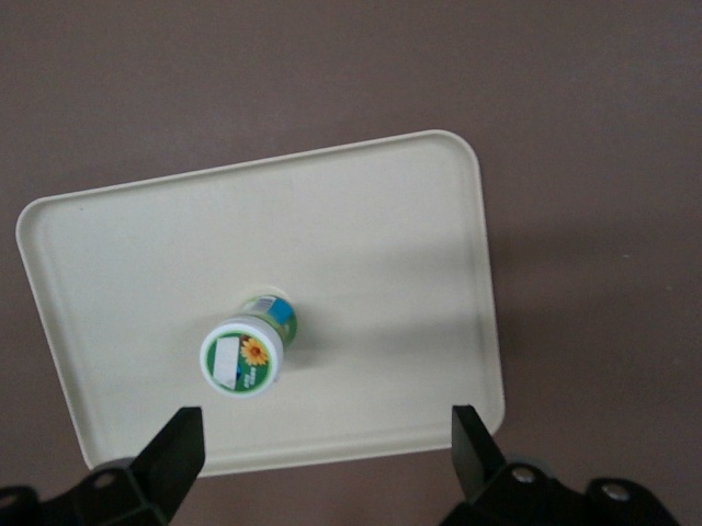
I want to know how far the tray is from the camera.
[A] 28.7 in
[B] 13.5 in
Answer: B
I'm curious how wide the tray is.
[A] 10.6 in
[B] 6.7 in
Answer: A
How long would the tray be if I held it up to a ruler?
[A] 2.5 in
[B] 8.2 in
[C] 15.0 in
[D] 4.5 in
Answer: C
